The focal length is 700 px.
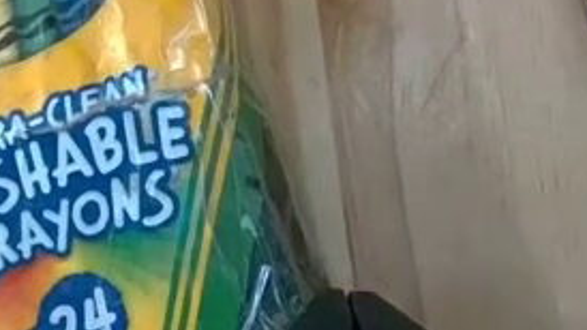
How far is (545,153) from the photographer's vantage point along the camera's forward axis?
130mm

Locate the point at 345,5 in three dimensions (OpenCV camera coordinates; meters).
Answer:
(0.011, -0.033, 0.146)

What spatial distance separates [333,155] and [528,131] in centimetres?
3.7

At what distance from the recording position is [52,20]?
0.402 ft

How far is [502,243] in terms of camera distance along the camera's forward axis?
127mm

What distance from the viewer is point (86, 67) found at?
0.392 feet

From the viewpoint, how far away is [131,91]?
0.118 meters

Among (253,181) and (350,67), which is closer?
(253,181)

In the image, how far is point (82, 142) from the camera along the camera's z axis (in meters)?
0.117

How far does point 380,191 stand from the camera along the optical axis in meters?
0.134

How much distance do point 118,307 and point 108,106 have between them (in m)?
0.034

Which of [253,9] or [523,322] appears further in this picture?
[253,9]

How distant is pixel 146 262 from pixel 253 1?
65mm

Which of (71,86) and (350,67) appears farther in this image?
(350,67)

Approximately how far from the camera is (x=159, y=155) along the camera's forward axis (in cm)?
11.6

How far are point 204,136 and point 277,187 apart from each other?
0.019 metres

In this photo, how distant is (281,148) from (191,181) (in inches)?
1.19

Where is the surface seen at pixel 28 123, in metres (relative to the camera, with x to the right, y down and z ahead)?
(-0.046, -0.007, 0.119)

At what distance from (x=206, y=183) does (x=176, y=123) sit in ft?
0.037

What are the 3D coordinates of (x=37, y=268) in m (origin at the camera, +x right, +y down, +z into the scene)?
(-0.043, 0.018, 0.115)

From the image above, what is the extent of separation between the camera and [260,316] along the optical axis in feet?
0.363
